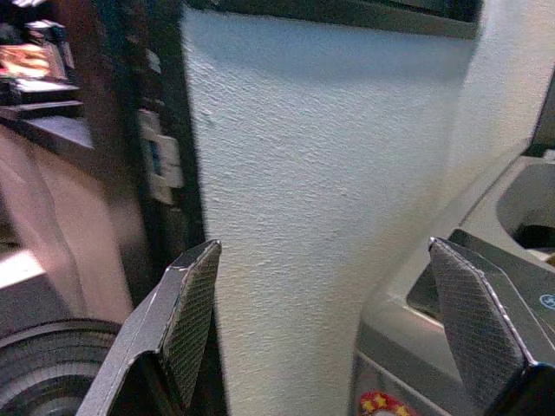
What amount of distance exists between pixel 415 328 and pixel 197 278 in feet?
0.629

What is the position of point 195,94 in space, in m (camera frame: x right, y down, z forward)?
(-0.070, -0.092, 0.290)

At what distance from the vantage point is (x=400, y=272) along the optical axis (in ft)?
0.911

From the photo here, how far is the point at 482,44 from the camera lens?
66.2 centimetres

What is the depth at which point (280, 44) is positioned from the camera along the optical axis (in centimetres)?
33.0

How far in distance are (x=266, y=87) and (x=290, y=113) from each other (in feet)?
0.140

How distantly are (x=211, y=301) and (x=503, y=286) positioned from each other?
7.5 centimetres

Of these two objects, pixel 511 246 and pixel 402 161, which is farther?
pixel 402 161

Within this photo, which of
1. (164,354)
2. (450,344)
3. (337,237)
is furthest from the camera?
(337,237)

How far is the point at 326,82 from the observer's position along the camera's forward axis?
1.287 feet

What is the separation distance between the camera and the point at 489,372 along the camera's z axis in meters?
0.075

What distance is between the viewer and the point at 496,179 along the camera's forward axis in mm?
411

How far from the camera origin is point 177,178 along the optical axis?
0.294m

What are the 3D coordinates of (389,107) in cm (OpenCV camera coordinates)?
(15.7, -14.3, 50.7)

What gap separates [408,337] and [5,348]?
1.649ft

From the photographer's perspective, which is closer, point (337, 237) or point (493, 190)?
point (493, 190)

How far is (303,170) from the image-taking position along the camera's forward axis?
40.9 centimetres

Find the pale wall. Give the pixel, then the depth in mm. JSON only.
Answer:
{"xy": [320, 156], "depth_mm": 424}
